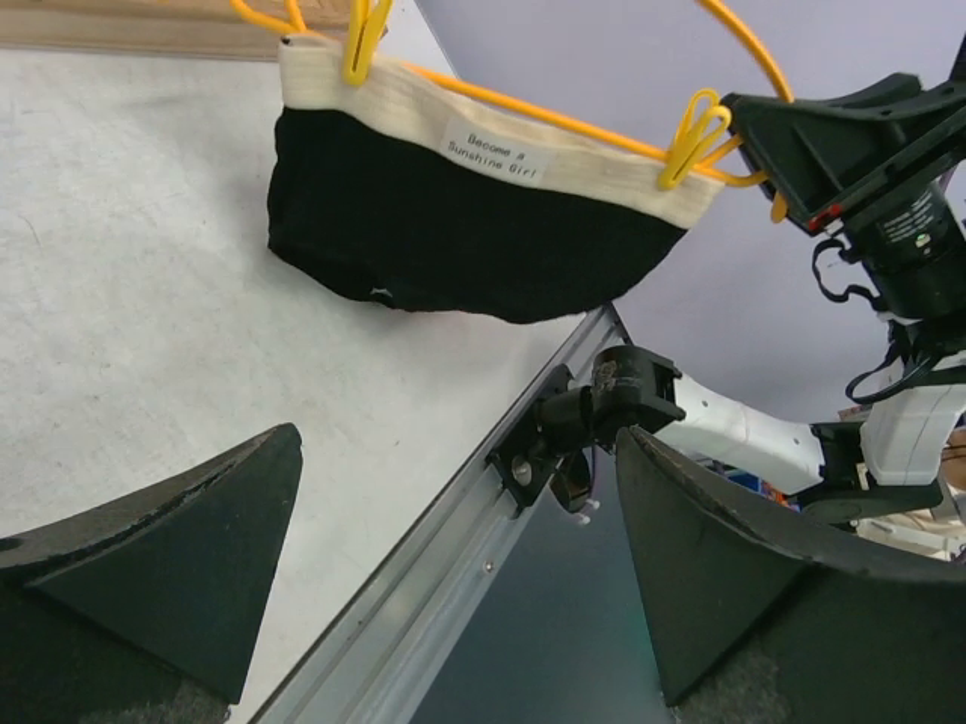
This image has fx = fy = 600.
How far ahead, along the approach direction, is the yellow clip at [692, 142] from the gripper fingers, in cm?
22.8
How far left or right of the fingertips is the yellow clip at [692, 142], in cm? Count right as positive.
12.0
